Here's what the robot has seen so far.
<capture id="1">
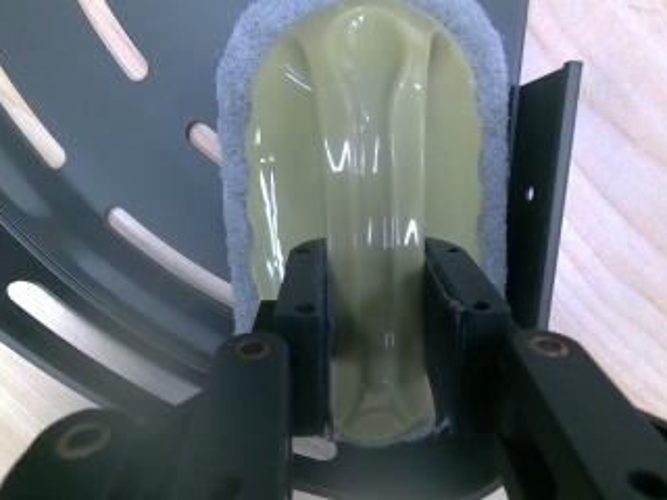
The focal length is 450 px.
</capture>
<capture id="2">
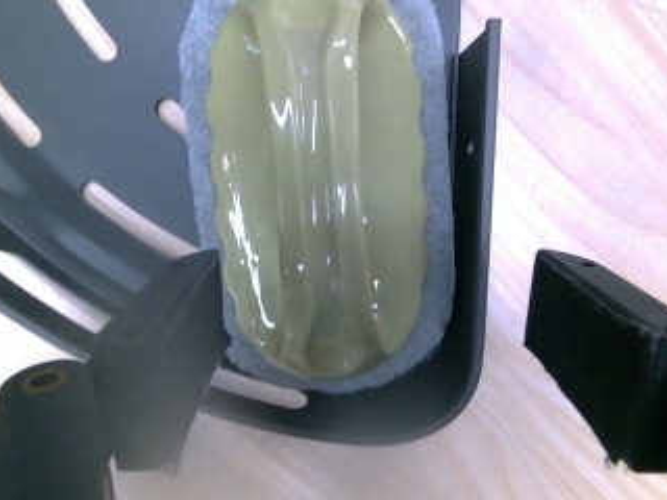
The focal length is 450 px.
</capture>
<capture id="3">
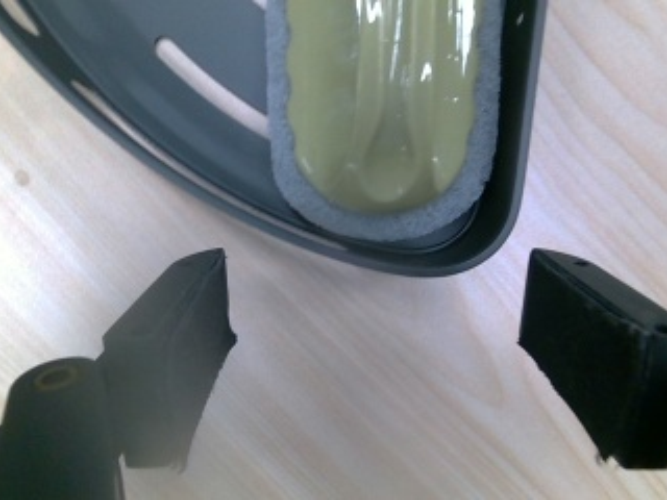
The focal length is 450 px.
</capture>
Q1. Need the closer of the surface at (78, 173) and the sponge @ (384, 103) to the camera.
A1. the sponge @ (384, 103)

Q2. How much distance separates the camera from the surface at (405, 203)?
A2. 5.7 inches

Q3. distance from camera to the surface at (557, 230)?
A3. 7.4 inches

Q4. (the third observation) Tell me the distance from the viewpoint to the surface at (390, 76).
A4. 5.4 inches

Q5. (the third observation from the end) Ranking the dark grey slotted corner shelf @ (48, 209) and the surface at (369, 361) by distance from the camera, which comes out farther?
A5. the dark grey slotted corner shelf @ (48, 209)

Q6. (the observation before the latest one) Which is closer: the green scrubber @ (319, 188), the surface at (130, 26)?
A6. the green scrubber @ (319, 188)

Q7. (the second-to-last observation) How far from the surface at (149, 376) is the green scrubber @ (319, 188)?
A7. 2.8 inches

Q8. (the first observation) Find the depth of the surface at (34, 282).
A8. 5.7 inches

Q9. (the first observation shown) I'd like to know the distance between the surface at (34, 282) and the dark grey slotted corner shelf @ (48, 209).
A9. 1.0 inches

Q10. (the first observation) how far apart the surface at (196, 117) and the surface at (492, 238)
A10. 3.9 inches

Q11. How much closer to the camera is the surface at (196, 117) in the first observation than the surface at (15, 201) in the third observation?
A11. 1.6 inches

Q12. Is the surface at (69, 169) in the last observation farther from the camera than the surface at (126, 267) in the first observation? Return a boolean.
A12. true

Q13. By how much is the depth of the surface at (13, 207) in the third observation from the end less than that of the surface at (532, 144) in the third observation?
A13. 1.2 inches

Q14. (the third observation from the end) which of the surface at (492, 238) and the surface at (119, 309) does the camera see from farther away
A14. the surface at (119, 309)

